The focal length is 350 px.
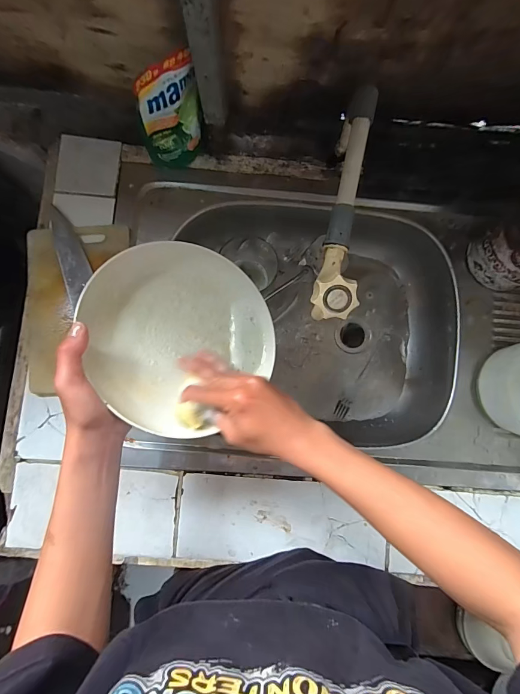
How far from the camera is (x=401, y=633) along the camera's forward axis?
37.2 centimetres

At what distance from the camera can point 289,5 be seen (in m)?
0.38

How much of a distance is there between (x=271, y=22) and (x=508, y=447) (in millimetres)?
648

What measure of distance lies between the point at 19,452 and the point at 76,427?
257mm

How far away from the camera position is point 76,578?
309 mm

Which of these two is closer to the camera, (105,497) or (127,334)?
(105,497)

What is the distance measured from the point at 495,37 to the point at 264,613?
0.64m

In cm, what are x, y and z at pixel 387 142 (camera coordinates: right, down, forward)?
(20.7, -33.1, 56.7)

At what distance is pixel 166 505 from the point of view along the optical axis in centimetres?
50.0

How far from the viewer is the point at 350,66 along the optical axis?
0.46 metres

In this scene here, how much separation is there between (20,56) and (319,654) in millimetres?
767

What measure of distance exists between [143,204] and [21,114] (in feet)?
0.85

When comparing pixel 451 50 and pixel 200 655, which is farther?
pixel 451 50

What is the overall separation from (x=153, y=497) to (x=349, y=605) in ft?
0.93

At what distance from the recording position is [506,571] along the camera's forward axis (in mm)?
277

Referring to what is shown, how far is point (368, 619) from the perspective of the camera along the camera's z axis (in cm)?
37.3

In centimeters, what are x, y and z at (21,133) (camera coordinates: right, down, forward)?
(-39.7, -35.5, 58.5)

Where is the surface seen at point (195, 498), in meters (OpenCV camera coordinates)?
(-0.092, 0.216, 0.502)

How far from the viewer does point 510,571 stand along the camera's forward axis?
0.911ft

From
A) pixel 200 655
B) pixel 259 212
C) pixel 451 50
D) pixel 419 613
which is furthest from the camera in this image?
pixel 419 613

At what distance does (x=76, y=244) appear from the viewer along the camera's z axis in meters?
0.53

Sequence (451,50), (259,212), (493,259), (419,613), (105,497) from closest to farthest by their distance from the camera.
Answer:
(105,497), (451,50), (493,259), (259,212), (419,613)

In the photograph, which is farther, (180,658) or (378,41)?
(378,41)
